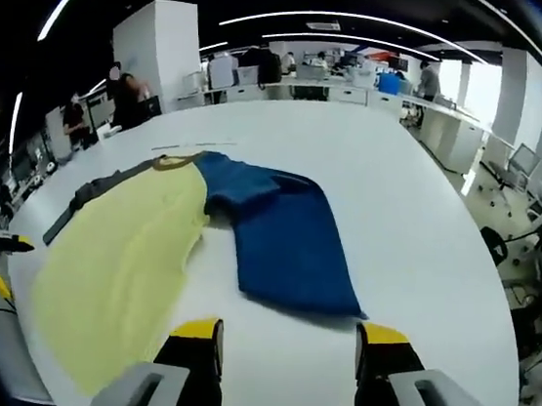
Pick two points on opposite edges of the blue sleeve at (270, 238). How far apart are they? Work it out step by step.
Actual size ≈ 11.2 cm
Opposite edges: (236, 248), (334, 220)
Size in pixels = √((334 - 236)² + (248 - 220)²) = 102 px
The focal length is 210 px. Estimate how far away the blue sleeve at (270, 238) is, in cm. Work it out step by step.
Distance = focal length × actual size / size in pixels = 210 × 11.2 / 102 = 23.1 cm
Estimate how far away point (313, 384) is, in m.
0.12
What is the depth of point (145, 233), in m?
0.23
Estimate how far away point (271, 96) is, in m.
2.17
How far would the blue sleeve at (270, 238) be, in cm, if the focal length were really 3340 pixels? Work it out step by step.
Distance = focal length × actual size / size in pixels = 3340 × 11.2 / 102 = 366.7 cm
